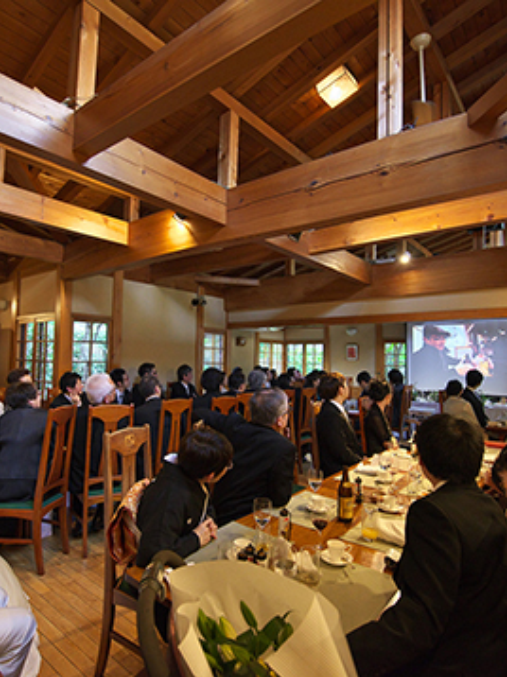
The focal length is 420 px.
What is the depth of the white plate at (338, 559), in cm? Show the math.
Edges: (319, 557), (352, 561)
Physical span ~ 11.7 cm
Span in pixels = sqrt((352 - 319)**2 + (561 - 557)**2) = 33 px
Distance from the camera = focal length * physical span / span in pixels = 420 * 11.7 / 33 = 148.9 cm
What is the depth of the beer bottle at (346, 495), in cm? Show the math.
Edges: (346, 467), (345, 522)
Physical span ~ 25.3 cm
Span in pixels = sqrt((346 - 345)**2 + (522 - 467)**2) = 55 px
Distance from the camera = focal length * physical span / span in pixels = 420 * 25.3 / 55 = 193.2 cm
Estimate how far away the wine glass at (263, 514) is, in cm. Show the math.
Edges: (263, 497), (260, 531)
Physical span ~ 13.7 cm
Span in pixels = sqrt((263 - 260)**2 + (531 - 497)**2) = 34 px
Distance from the camera = focal length * physical span / span in pixels = 420 * 13.7 / 34 = 169.2 cm
